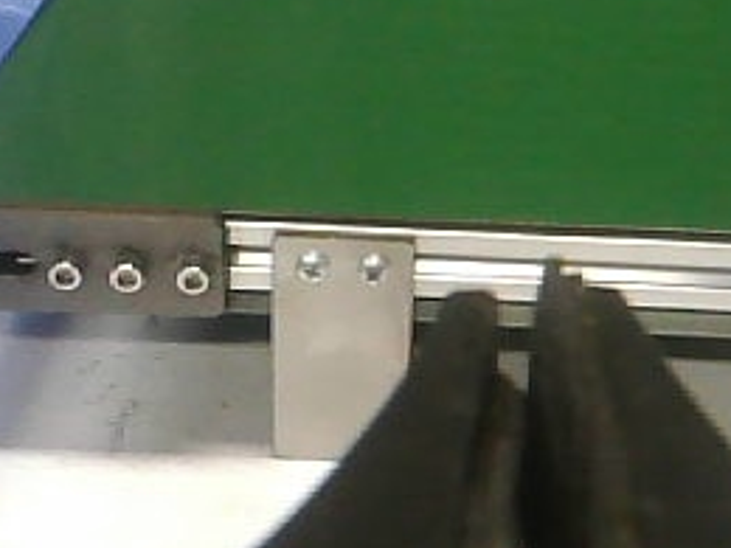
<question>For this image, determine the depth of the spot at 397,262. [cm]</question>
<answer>33.3 centimetres or so.</answer>
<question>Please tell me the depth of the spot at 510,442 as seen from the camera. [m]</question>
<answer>The depth is 0.112 metres.</answer>
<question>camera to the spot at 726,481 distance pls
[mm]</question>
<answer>It's about 86 millimetres away.</answer>
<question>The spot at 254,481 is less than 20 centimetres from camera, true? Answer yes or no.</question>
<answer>No</answer>
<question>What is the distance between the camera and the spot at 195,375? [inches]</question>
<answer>Looks like 15.7 inches.</answer>
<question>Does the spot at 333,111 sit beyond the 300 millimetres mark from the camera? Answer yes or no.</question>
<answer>Yes</answer>
